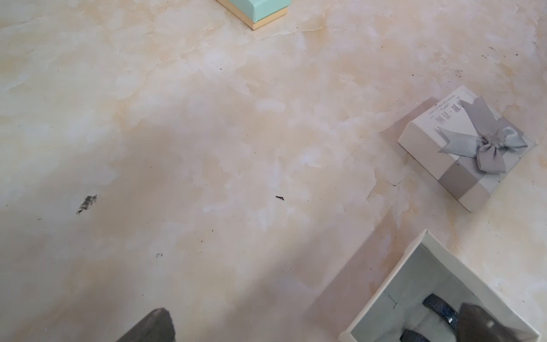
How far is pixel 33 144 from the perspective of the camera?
0.227m

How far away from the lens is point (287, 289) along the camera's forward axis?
18.2 centimetres

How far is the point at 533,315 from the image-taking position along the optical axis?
6.85 inches

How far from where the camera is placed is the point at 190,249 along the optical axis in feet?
0.634

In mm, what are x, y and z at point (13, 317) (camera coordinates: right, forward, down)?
(-131, 174, 69)

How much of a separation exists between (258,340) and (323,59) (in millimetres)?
230

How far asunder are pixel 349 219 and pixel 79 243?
167 mm

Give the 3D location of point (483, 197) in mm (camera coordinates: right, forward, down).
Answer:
(150, 195, 17)

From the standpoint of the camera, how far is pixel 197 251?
0.631 ft

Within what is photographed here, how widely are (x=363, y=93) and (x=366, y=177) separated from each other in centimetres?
8.5

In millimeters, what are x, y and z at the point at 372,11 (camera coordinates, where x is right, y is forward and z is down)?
(118, 332, -177)

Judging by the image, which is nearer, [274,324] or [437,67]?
[274,324]

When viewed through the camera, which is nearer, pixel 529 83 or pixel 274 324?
pixel 274 324

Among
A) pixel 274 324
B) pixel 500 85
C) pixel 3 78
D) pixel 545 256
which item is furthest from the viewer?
pixel 500 85

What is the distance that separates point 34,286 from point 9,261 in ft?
0.071

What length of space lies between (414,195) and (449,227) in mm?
32

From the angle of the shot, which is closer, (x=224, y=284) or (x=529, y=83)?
(x=224, y=284)

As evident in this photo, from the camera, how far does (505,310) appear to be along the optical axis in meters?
0.163

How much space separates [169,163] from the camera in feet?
0.730

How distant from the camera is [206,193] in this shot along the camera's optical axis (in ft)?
0.695

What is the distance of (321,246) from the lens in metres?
0.195

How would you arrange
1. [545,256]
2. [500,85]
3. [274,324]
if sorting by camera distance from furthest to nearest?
[500,85]
[545,256]
[274,324]

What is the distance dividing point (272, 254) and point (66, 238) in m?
0.122
